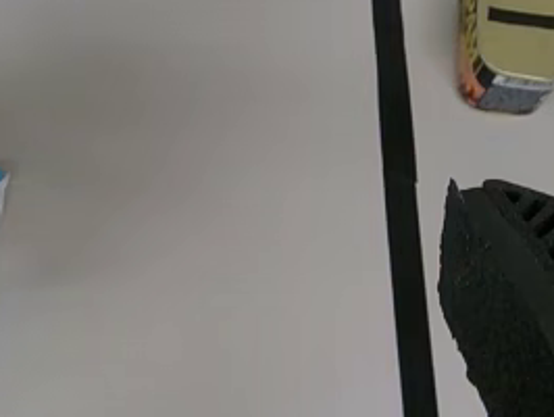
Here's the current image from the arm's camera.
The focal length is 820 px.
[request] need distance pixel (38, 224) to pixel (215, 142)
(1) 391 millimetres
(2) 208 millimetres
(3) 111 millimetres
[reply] (3) 111 millimetres
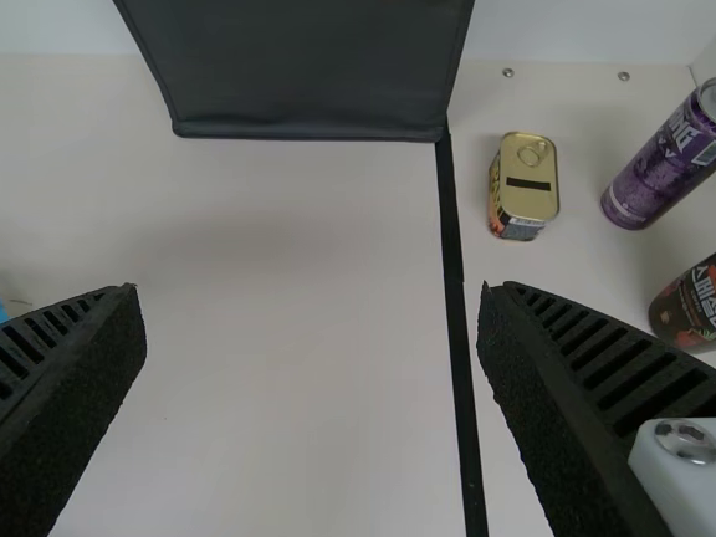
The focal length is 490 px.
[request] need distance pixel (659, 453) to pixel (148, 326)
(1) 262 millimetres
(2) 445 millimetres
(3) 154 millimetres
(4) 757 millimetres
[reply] (2) 445 millimetres
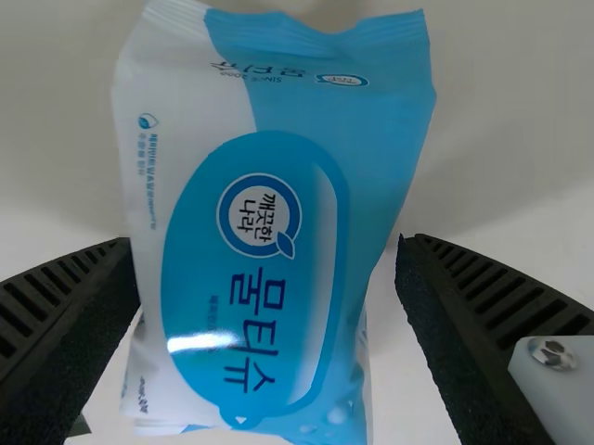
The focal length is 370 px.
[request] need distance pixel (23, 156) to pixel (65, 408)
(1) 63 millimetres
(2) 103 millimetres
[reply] (2) 103 millimetres
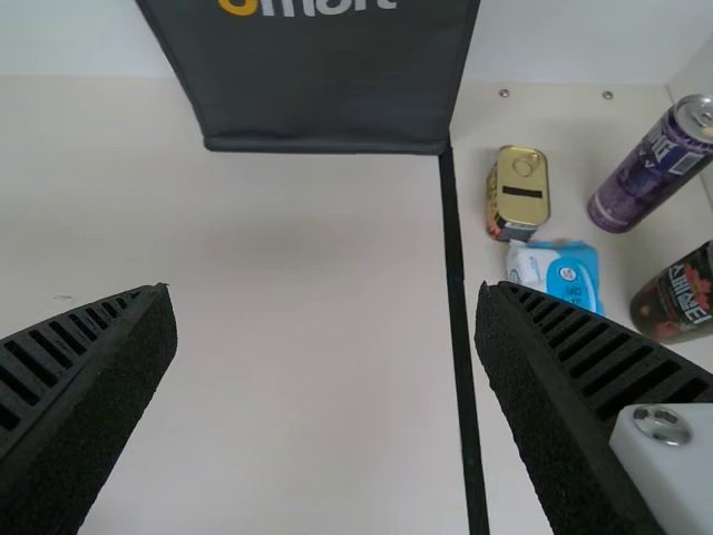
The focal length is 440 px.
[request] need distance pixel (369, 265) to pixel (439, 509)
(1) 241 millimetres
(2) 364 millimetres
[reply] (1) 241 millimetres
